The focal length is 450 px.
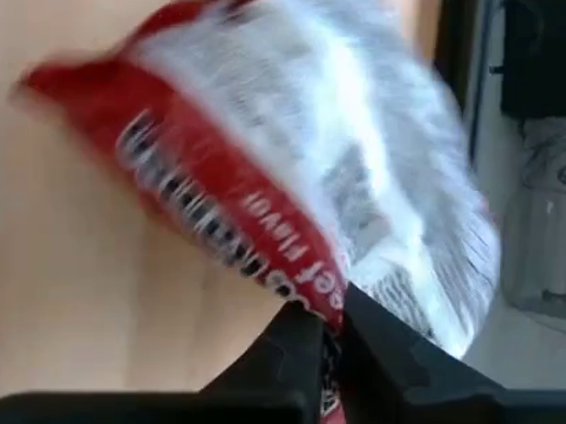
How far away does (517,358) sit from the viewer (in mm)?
2175

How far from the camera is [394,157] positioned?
0.119 m

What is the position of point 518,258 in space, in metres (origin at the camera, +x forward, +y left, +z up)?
(2.157, -1.155, -0.229)

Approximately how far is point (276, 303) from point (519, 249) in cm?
232.9

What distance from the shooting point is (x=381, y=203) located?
115mm

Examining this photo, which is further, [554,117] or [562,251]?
[562,251]

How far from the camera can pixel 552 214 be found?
7.260 ft

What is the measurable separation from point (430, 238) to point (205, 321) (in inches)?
2.79

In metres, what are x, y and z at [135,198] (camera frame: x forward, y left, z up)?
(0.118, 0.039, 0.004)

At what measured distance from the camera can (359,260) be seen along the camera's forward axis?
0.111 m

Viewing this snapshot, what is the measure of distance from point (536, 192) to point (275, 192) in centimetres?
245.6

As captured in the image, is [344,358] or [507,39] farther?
[507,39]

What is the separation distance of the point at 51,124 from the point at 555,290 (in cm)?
256.3

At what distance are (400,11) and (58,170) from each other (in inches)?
5.84

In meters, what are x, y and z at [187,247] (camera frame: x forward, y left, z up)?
(0.129, 0.028, -0.010)

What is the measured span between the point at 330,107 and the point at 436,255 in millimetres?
54

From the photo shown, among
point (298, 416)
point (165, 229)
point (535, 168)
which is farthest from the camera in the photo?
point (535, 168)

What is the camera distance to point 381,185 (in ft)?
0.379

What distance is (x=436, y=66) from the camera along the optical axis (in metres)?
0.204

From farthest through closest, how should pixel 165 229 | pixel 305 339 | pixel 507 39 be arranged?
pixel 507 39, pixel 165 229, pixel 305 339

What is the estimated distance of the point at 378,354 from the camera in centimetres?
6.8

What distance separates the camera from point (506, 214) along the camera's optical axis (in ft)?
6.819
